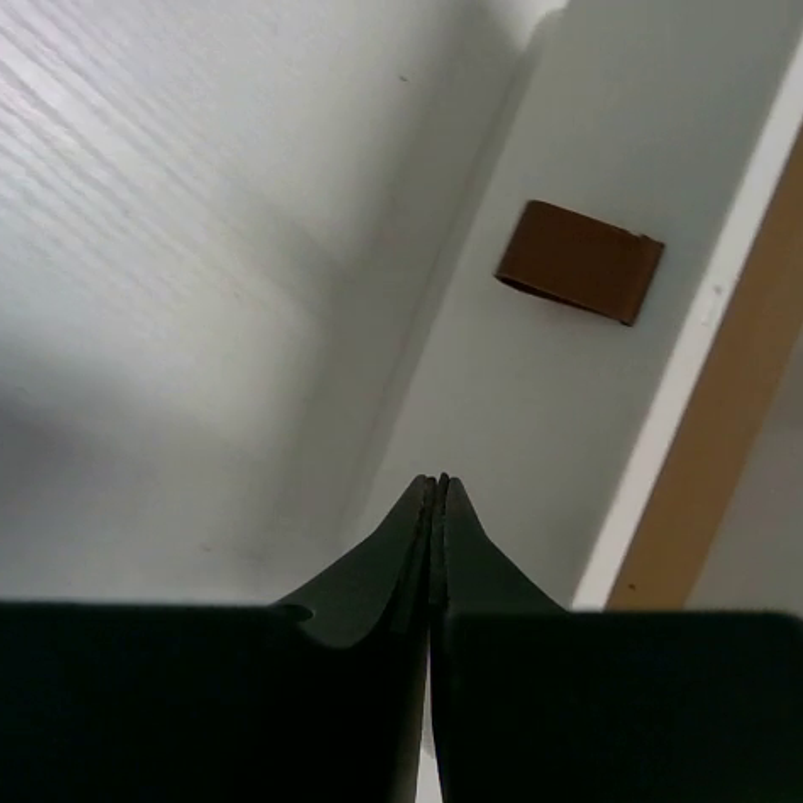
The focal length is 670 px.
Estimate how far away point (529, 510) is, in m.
0.16
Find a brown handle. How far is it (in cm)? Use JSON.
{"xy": [580, 263], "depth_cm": 15.5}
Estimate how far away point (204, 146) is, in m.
0.21
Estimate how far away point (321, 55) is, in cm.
22.2
